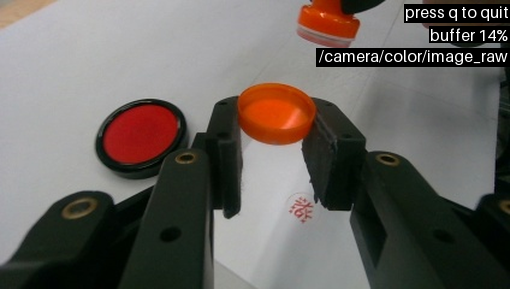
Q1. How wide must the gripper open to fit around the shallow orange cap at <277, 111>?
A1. Around 25 mm across.

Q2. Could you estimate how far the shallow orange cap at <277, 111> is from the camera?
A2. Looks like 86 mm.

